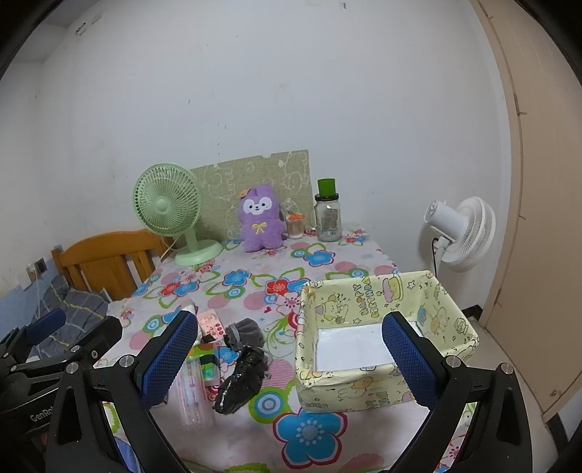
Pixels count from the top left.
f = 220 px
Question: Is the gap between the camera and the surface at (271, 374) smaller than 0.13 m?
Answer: No.

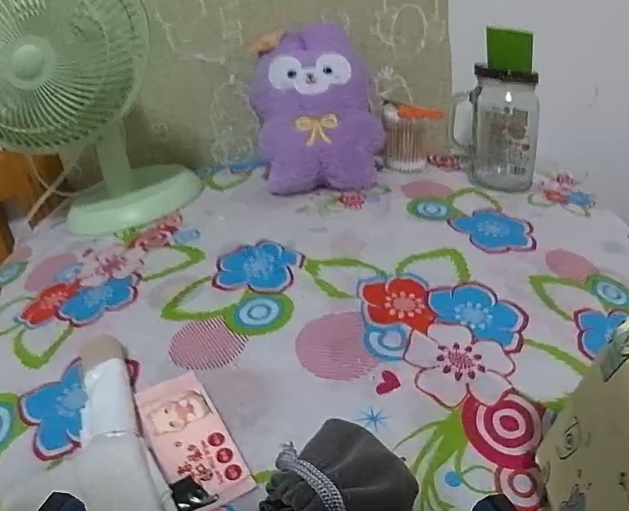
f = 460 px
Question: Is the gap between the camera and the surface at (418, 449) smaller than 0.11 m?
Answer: No.

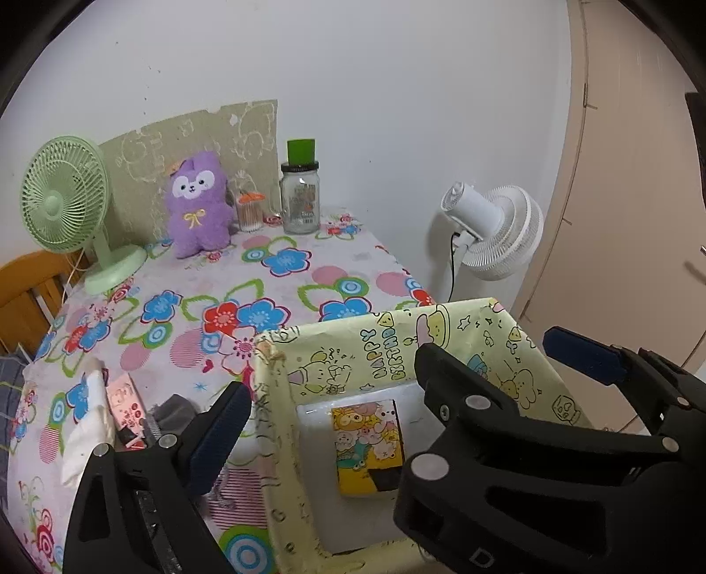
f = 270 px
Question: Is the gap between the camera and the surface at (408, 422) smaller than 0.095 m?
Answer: No.

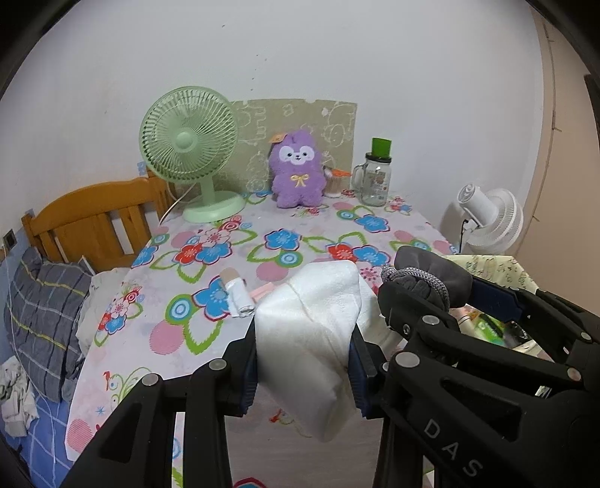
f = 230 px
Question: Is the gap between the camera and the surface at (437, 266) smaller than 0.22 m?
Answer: Yes.

